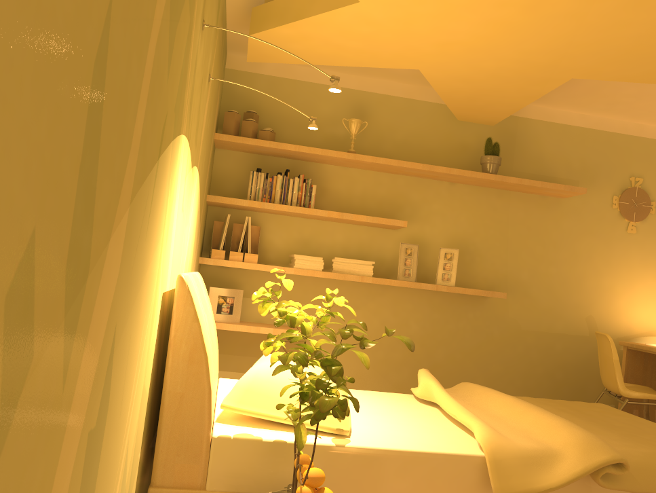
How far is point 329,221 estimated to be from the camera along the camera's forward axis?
14.0 feet

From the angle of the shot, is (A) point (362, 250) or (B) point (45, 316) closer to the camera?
(B) point (45, 316)

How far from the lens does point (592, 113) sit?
15.0ft

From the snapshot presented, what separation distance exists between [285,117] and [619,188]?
261 cm

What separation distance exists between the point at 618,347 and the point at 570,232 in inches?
37.4

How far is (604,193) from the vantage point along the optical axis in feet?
15.1

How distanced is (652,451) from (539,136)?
281 centimetres

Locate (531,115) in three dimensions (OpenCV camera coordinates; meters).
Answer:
(1.53, -0.98, 4.53)

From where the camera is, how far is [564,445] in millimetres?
2152

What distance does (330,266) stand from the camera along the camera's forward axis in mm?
4248

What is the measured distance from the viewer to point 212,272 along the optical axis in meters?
4.12

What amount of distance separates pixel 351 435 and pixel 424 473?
28 cm

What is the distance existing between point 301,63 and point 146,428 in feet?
7.55

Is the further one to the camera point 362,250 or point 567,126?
point 567,126

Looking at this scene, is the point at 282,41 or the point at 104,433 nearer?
the point at 104,433

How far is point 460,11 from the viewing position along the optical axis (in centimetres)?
263

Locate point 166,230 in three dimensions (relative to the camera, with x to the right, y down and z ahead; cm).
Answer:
(-49, -5, 183)

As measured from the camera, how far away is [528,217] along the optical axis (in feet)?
14.8

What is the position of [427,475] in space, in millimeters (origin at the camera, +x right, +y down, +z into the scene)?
(342, 785, 2058)

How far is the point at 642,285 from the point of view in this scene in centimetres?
463

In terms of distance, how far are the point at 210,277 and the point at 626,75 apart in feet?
9.11

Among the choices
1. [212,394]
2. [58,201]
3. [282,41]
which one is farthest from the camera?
[282,41]

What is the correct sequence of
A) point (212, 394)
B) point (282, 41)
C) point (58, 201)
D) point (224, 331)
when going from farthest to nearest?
point (224, 331) → point (282, 41) → point (212, 394) → point (58, 201)
